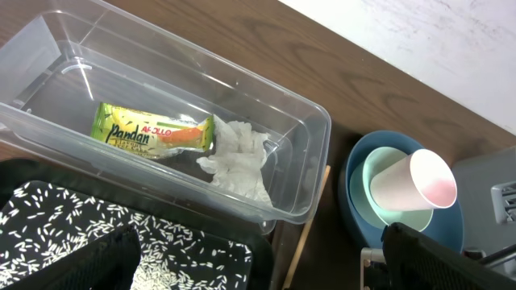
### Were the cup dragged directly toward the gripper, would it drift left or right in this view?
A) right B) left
B) left

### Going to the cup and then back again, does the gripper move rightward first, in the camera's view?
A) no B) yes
B) yes

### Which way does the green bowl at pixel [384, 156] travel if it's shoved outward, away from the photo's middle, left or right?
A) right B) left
A) right

